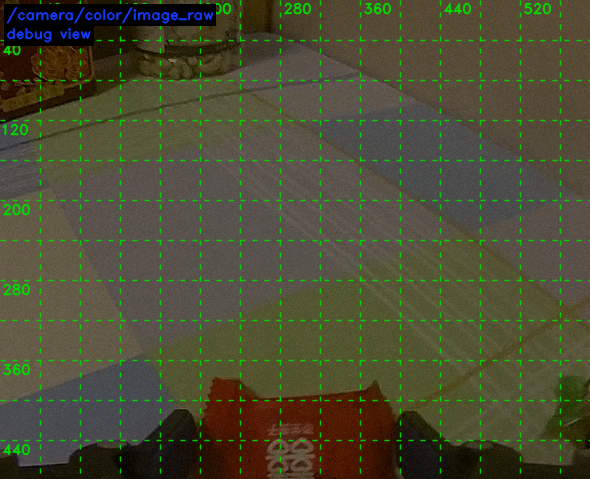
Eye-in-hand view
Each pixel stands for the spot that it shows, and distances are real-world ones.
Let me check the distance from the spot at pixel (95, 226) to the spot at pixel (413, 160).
Looks like 19.8cm.
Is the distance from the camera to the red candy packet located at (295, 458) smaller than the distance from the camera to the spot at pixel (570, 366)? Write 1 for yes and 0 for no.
1
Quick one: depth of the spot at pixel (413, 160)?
Looks like 33.2cm.
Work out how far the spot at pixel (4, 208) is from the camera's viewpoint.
The spot at pixel (4, 208) sits about 26.4cm away.
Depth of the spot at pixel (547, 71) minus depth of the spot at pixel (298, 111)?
-6.1cm, approximately.
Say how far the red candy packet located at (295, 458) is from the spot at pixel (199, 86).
That's roughly 34.4cm.
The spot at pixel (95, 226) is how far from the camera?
Approximately 25.5cm.
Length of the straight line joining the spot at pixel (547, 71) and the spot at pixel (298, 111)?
Best guess: 18.2cm.
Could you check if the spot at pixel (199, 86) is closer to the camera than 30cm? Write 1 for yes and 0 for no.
0
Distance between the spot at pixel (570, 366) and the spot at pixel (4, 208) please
roughly 29.7cm
